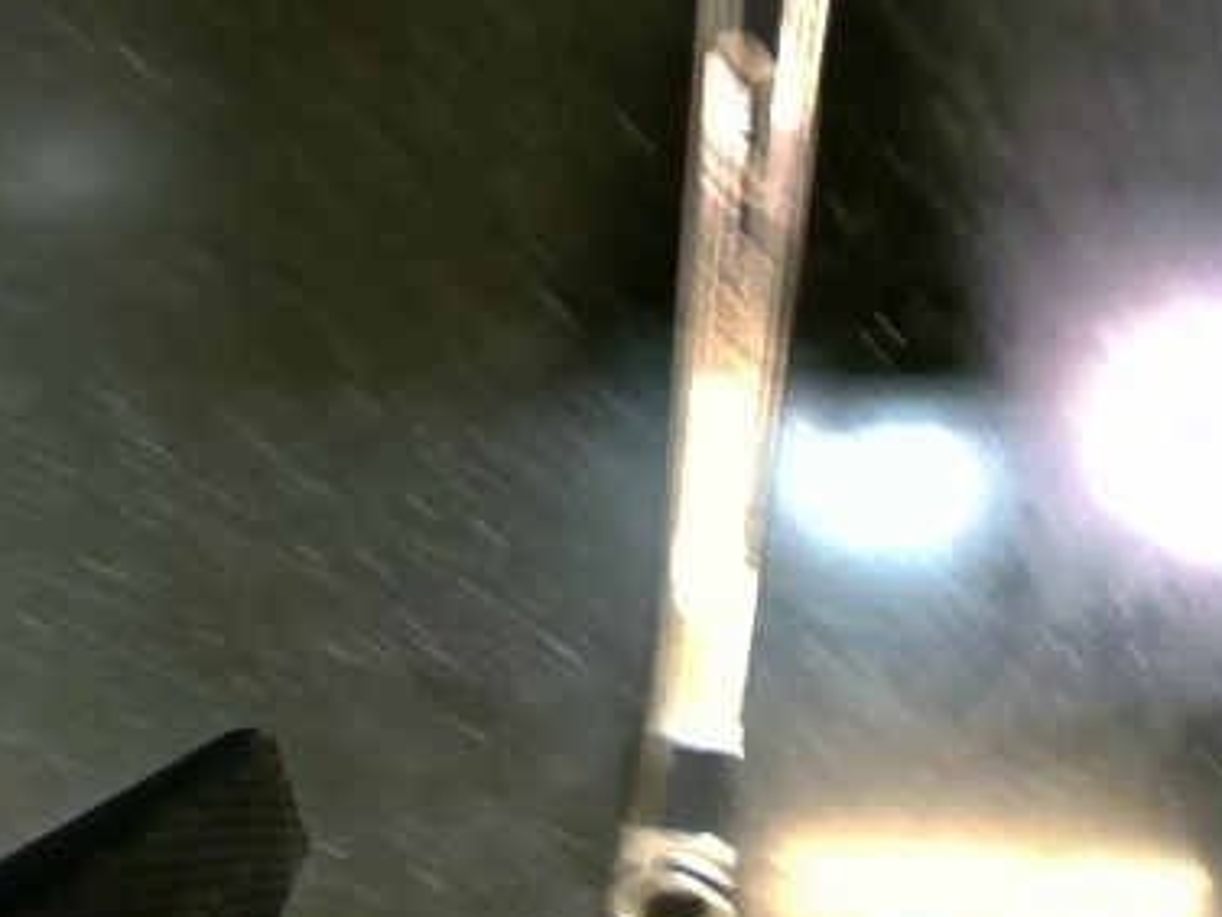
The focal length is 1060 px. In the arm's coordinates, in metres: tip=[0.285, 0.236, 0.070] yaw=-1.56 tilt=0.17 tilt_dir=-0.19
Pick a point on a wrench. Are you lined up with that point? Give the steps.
Wrench: at (726, 404)
Going straight down, the gripper lands at: (789, 523)
Error right in the picture ≈ -0.009 m
Error up in the picture ≈ 0.018 m
Picture right, in the arm's axes = (cos(yaw), sin(yaw)) = (cos(-1.56), sin(-1.56)) = (0.011, -1.000)
Picture up, in the arm's axes = (-sin(yaw), cos(yaw)) = (1.000, 0.011)
Move = error right × picture right + error up × picture up = -0.009 × (0.011, -1.000) + 0.018 × (1.000, 0.011) = (0.018, 0.009) m
Target = tip + move = (0.285, 0.236) + (0.018, 0.009) = (0.303, 0.245) m
Length of the move = √(0.018² + 0.009²) = 0.02012 m
Lined up (within 0.02 m)? 0.02012 ≥ 0.02, so no
